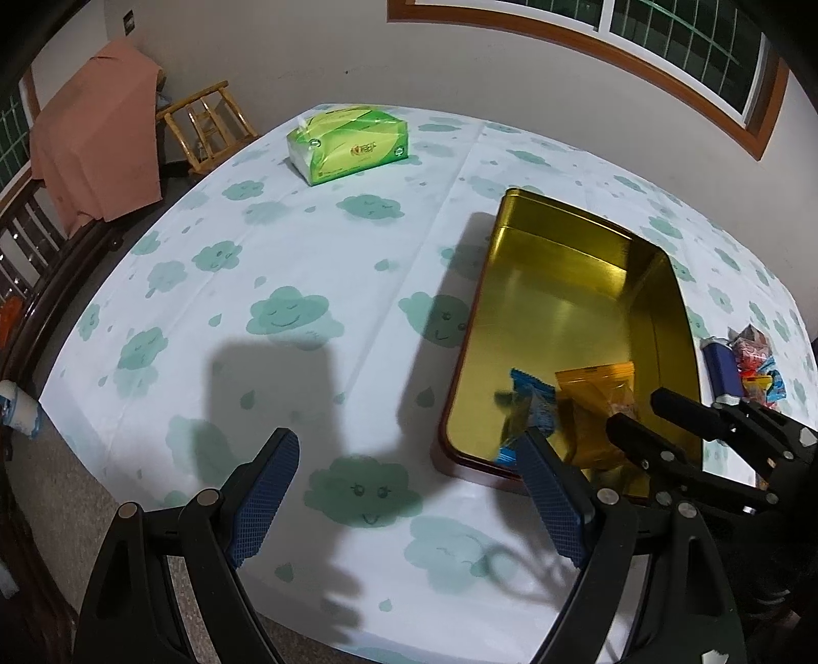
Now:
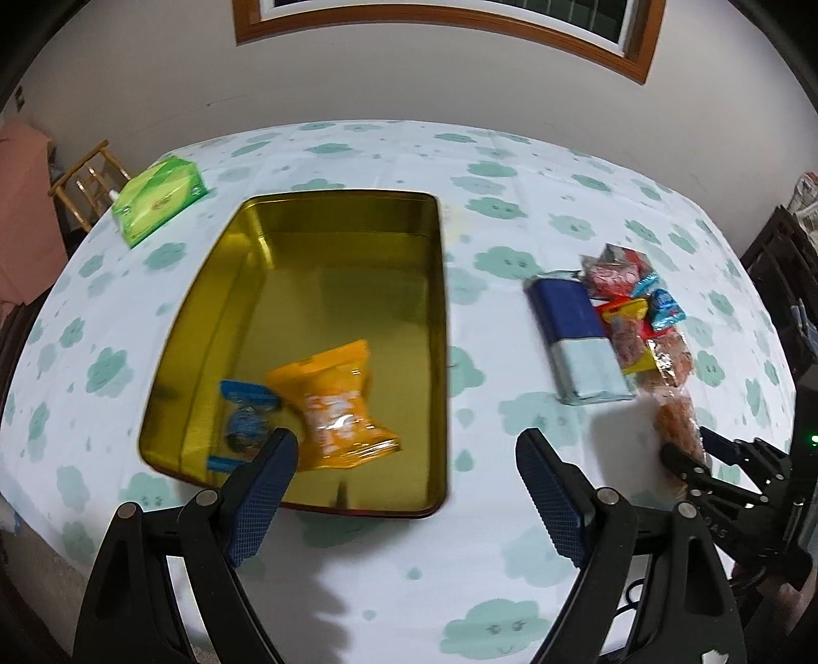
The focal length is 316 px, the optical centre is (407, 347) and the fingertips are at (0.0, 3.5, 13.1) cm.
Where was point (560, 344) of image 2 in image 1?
[724, 398]
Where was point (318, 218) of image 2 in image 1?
[556, 229]
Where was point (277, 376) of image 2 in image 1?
[568, 377]
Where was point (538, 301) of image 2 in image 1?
[710, 360]
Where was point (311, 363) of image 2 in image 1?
[599, 372]
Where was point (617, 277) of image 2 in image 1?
[756, 354]
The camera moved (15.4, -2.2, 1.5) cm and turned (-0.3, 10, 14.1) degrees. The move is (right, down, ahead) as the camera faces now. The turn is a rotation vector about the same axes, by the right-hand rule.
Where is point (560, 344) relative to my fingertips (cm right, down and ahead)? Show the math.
In image 1: (724, 398)
Lens distortion: too large to triangulate
Depth ≈ 21.3 cm
Right of the camera ≈ 11.2 cm
Down from the camera ≈ -0.2 cm
Offset = (right, down, depth) - fingertips = (11.2, -0.2, 21.3) - (0.0, 3.5, 13.1) = (11.2, -3.7, 8.2) cm
Between the fingers? no
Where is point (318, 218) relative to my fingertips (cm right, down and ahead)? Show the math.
In image 1: (556, 229)
Lens distortion: too large to triangulate
Depth ≈ 26.2 cm
Right of the camera ≈ -8.1 cm
Down from the camera ≈ -11.7 cm
Offset = (right, down, depth) - fingertips = (-8.1, -11.7, 26.2) - (0.0, 3.5, 13.1) = (-8.1, -15.2, 13.1) cm
Between the fingers? no
